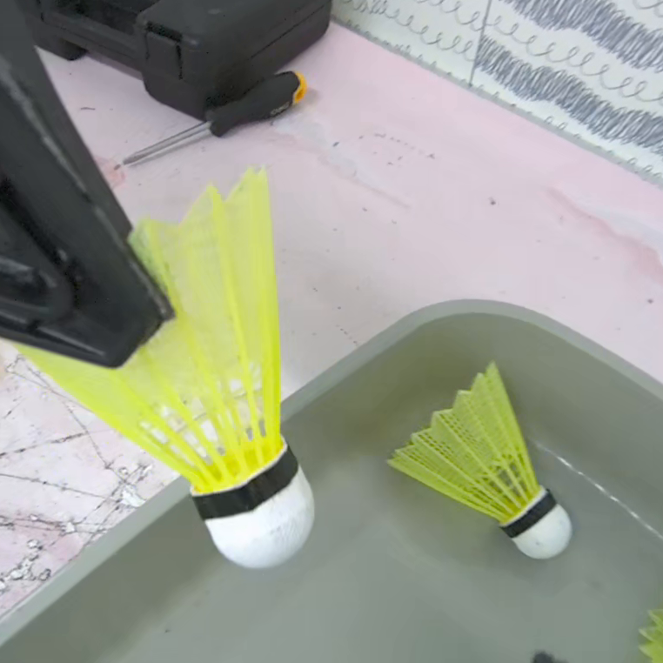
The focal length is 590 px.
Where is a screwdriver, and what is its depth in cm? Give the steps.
Pixel: (237, 110)
Edge pixels: (144, 160), (304, 80)
Size in the image = √((304 - 144)² + (160 - 80)²) = 179 px
Physical size ≈ 14.2 cm
Distance from the camera = focal length × physical size / size in the image = 590 × 14.2 / 179 = 46.8 cm
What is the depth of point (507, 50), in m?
0.50
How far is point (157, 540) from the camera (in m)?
0.22
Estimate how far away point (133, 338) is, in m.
0.10
